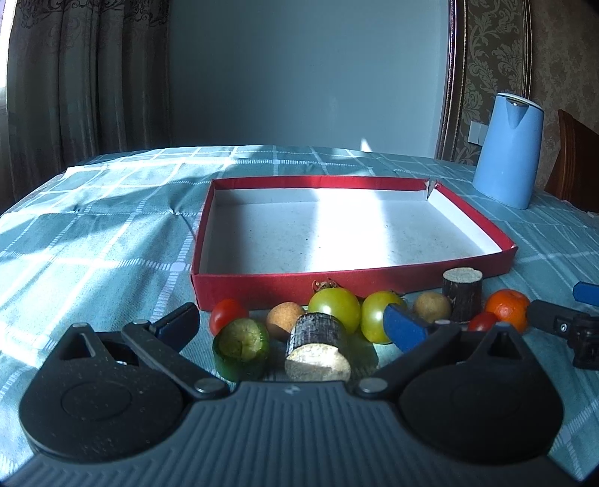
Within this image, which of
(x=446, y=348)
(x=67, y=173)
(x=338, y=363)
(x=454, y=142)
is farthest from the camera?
(x=454, y=142)

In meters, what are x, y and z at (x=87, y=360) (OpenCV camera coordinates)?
(-0.058, 0.035, 0.058)

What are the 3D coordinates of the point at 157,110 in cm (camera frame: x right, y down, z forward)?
(-63.2, -59.8, 111.2)

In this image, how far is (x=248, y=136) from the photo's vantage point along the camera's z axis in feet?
3.844

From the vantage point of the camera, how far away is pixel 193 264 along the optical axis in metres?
0.180

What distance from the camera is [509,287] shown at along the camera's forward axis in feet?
0.719

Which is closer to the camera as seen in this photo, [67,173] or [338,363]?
[338,363]

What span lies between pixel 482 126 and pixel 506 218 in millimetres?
737

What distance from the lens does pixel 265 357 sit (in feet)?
0.447

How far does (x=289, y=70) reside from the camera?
100.4cm

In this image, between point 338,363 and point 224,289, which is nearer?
point 338,363

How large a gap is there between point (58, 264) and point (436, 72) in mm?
1260

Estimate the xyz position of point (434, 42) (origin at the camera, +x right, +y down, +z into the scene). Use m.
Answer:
(0.576, -0.785, 0.806)

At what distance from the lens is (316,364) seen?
12.5 centimetres

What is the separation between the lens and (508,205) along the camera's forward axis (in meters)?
0.443

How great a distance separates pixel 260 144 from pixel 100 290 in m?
1.088

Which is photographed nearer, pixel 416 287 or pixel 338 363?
pixel 338 363

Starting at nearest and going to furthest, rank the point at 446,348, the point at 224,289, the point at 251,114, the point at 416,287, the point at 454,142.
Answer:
1. the point at 446,348
2. the point at 224,289
3. the point at 416,287
4. the point at 454,142
5. the point at 251,114

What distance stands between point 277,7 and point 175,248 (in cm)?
115.1

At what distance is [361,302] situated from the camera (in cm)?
20.3

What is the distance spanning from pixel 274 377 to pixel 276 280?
63 millimetres

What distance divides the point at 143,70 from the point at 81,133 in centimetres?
46.0

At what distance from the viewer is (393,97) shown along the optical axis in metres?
0.972
